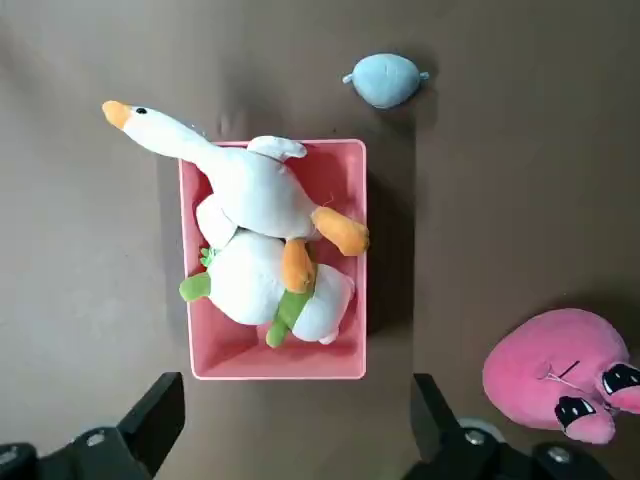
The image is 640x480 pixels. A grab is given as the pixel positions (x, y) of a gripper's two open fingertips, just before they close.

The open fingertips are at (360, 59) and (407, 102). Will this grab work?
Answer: Yes

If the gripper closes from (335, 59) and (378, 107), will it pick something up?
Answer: No

